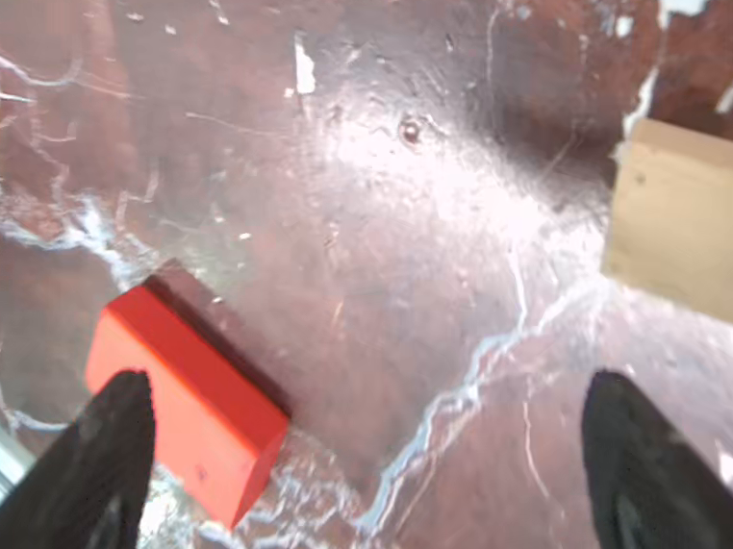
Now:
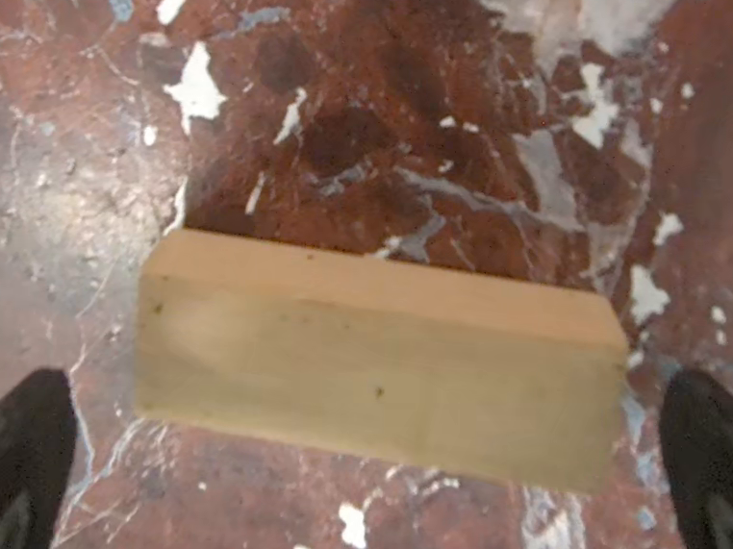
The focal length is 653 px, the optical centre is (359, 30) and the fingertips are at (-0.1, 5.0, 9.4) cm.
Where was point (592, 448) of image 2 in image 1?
out of view
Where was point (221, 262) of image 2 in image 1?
[704, 150]
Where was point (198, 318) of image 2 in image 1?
[683, 198]
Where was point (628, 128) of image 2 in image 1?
out of view
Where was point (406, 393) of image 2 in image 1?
out of view
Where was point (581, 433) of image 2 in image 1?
out of view
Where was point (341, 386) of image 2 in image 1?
out of view
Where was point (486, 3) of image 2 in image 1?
out of view
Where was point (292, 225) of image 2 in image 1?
out of view
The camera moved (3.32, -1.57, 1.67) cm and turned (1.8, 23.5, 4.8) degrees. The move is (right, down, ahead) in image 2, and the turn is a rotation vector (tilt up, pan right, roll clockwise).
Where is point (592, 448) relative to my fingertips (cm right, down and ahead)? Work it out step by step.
Same point in image 1: out of view, so can't triangulate
Depth: about 9.8 cm
Right of the camera: about 3.5 cm
Down from the camera: about 5.9 cm
Offset = (right, down, depth) - fingertips = (3.5, 5.9, 9.8) - (-0.1, 5.0, 9.4) = (3.6, 0.9, 0.4) cm
If I closed now, would that point be between the fingertips? maybe
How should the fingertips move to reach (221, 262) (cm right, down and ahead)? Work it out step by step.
Same point in image 1: (704, 150)
Lens distortion: small
Corrected for the turn = (704, 150) rotated by (-1.8, -23.5, -4.8) degrees = (418, 141)
Disparity in x = 418 - 221 = 197 px
Pixels from centre = 418 - 359 = 59 px
Depth = (focal length * move right - pixels from centre * move ahead) / disparity = (653 * 3.32 - 59 * 1.67) / 197 = (2167.96 - 98.53) / 197 = 2069.43 / 197 = 10.5 cm
Right of the camera: about -2.2 cm
Down from the camera: about 3.5 cm
Offset = (right, down, depth) - fingertips = (-2.2, 3.5, 10.5) - (-0.1, 5.0, 9.4) = (-2.1, -1.5, 1.1) cm
If I closed now, would that point be between the fingertips? no
